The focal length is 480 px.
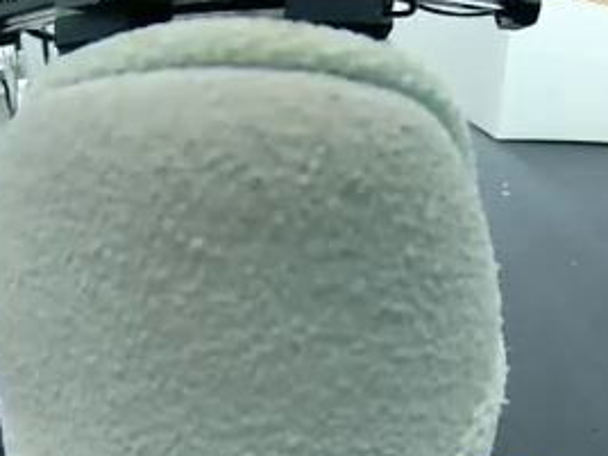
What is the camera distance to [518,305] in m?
0.20

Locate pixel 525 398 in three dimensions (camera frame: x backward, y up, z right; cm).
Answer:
(-14.8, -5.7, 7.9)

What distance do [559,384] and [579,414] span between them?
0.052 feet

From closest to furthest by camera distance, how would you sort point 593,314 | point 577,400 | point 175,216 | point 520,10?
point 175,216 → point 520,10 → point 577,400 → point 593,314

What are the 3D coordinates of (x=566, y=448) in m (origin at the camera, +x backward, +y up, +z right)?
(-0.127, -0.068, 0.086)

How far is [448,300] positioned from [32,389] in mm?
49

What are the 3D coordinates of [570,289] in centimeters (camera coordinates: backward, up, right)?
(-20.5, -2.5, 12.9)

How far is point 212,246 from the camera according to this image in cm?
4.4

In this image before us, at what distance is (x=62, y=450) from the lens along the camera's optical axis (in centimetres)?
4.8

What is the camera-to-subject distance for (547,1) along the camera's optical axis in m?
0.35

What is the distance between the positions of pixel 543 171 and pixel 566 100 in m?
0.11

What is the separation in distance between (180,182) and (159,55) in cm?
1.4

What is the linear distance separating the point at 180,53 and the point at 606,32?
47.3 cm

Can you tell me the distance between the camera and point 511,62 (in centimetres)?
37.3

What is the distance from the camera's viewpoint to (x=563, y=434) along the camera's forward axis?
0.13m

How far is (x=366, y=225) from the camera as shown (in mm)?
46

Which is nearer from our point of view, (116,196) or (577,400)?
(116,196)

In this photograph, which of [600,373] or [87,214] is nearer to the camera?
[87,214]

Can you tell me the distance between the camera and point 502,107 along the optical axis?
15.54 inches

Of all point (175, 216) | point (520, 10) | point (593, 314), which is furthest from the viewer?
point (593, 314)

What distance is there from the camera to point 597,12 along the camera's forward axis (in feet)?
1.17

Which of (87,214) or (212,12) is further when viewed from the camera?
(212,12)

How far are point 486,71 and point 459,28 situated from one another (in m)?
0.06
